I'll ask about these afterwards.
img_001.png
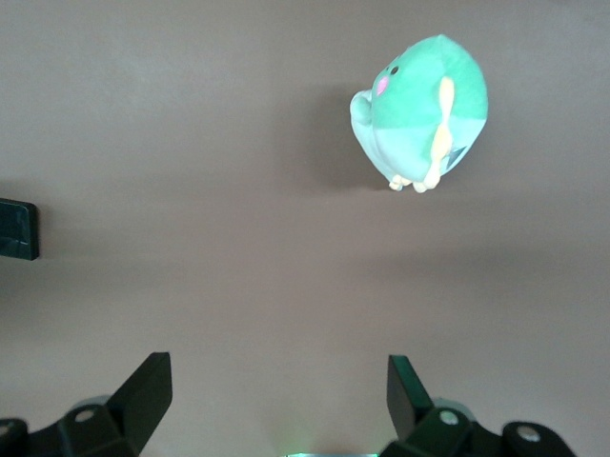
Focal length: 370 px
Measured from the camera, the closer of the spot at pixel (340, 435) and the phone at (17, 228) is the phone at (17, 228).
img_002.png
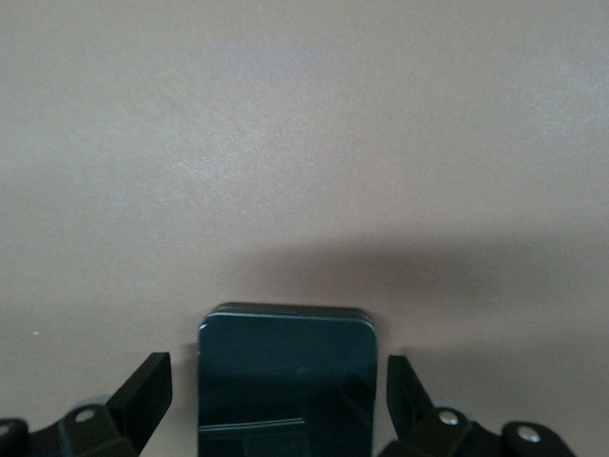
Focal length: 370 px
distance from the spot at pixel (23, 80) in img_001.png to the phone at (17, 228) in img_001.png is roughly 203 millimetres
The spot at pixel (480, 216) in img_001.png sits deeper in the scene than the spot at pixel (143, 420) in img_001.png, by 386 millimetres.
